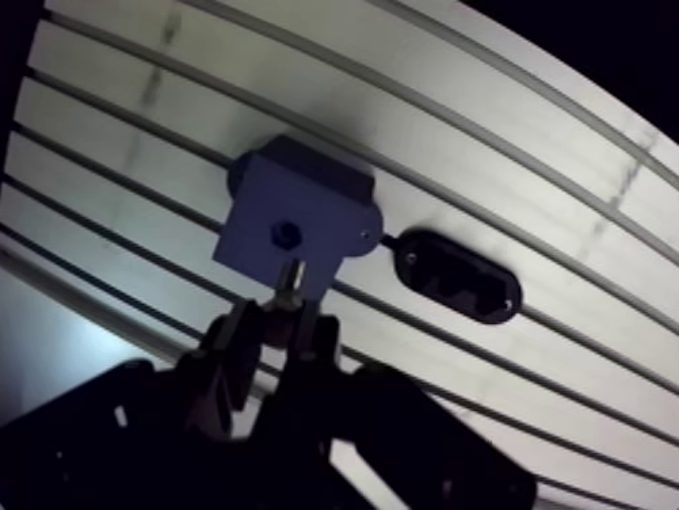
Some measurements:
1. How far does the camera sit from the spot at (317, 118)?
It's 35.0 cm away.
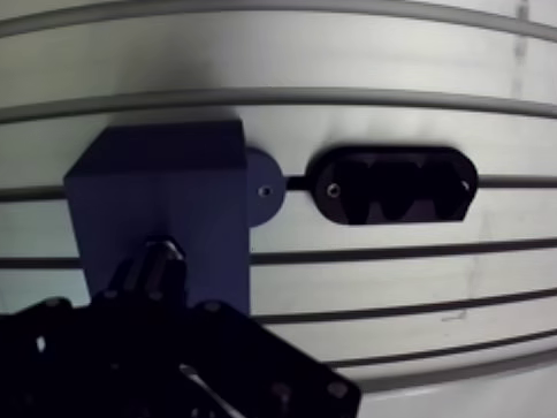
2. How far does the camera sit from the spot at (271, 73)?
It's 21.9 cm away.
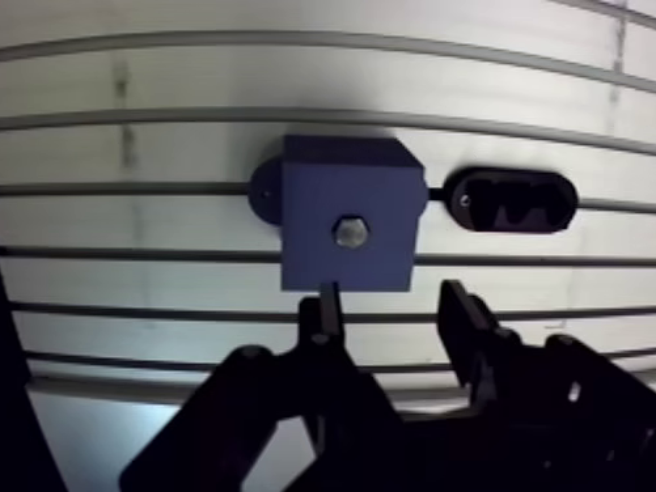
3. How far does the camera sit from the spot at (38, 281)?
It's 34.6 cm away.
